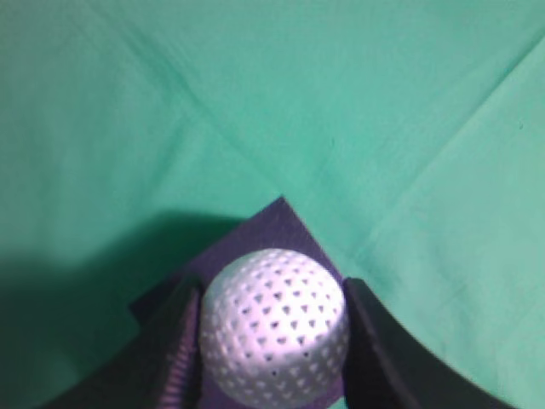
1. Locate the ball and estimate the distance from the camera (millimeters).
274,336, 97 millimetres
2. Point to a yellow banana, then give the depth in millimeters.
The camera can't see the yellow banana from here.
